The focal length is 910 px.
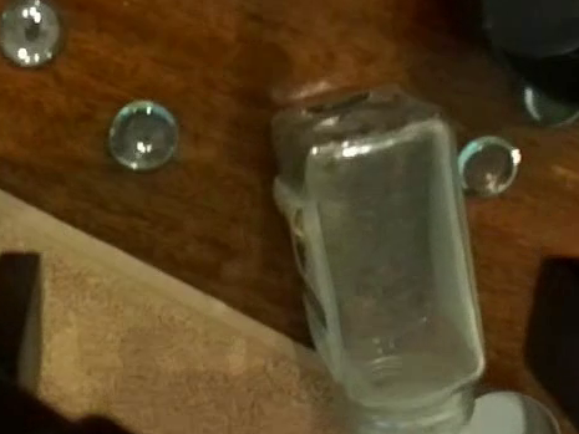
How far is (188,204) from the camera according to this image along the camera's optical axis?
11.08 inches

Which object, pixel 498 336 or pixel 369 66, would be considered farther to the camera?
pixel 498 336

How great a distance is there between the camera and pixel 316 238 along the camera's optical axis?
25.5cm

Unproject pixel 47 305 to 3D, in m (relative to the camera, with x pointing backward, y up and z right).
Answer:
(-0.273, -0.027, -0.074)

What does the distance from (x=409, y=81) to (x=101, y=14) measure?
0.313ft

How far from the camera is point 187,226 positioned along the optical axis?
0.284 m

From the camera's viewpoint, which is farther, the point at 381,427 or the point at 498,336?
the point at 498,336

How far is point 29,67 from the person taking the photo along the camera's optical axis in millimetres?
257

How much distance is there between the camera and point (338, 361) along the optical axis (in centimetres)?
27.1

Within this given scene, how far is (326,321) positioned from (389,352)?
1.9cm

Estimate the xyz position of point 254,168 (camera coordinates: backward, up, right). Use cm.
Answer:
(-28.3, 1.5, -1.1)

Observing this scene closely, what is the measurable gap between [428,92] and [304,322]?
3.24 inches

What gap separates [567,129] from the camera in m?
0.305

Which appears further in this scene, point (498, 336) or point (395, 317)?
point (498, 336)

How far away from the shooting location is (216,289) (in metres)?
0.293

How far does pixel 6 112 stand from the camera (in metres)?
0.259

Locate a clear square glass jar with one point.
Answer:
[391,274]

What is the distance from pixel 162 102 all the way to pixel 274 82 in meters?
0.034
